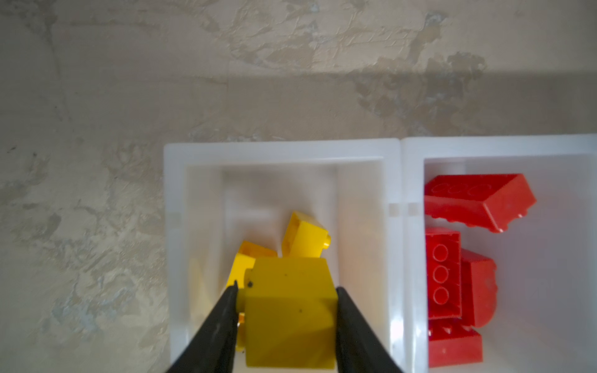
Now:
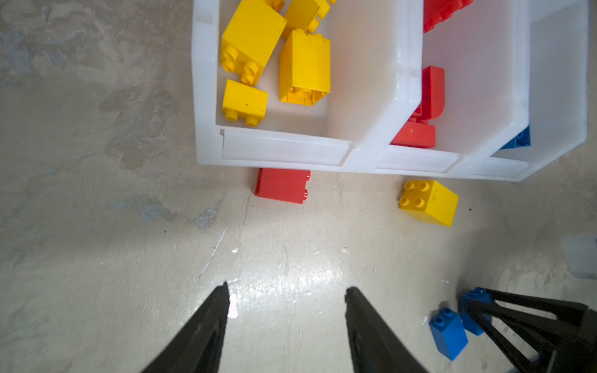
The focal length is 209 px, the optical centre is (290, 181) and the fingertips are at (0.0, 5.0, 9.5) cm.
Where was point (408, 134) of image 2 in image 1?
[440, 355]
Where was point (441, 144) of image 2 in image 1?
[490, 359]
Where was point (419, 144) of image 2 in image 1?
[458, 361]
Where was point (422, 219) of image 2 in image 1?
out of view
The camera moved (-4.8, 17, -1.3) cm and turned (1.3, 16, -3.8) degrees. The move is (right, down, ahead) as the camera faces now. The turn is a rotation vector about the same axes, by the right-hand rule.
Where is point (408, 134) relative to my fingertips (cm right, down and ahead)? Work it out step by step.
In image 1: (440, 355)
Lens distortion: small
Without the rotation = (440, 355) rotated by (-1.3, -16, 3.8) degrees = (357, 346)
Disparity in y = 346 − 134 = 212 px
Pixels from centre = 346 − 181 = 165 px
Depth = (focal length × move down − pixels from centre × move ahead) ÷ disparity = (209 × 17 − 165 × (-1.3)) ÷ 212 = (3553 − (-214.5)) ÷ 212 = 3767.5 ÷ 212 = 17.8 cm
Right of the camera ≈ 10.1 cm
Down from the camera ≈ -3.8 cm
Offset = (right, down, depth) − fingertips = (10.1, -3.8, 17.8) − (0.0, 5.0, 9.5) = (10.1, -8.8, 8.3) cm
Between the fingers? no
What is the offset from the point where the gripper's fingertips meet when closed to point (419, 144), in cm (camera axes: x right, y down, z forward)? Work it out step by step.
In image 1: (458, 361)
Lens distortion: small
Without the rotation = (458, 361) rotated by (-1.3, -16, 3.8) degrees = (370, 349)
Disparity in y = 349 − 144 = 205 px
Pixels from centre = 349 − 181 = 168 px
Depth = (focal length × move down − pixels from centre × move ahead) ÷ disparity = (209 × 17 − 168 × (-1.3)) ÷ 205 = (3553 − (-218.4)) ÷ 205 = 3771.4 ÷ 205 = 18.4 cm
Right of the camera ≈ 11.4 cm
Down from the camera ≈ -3.1 cm
Offset = (right, down, depth) − fingertips = (11.4, -3.1, 18.4) − (0.0, 5.0, 9.5) = (11.4, -8.1, 8.9) cm
Between the fingers? no
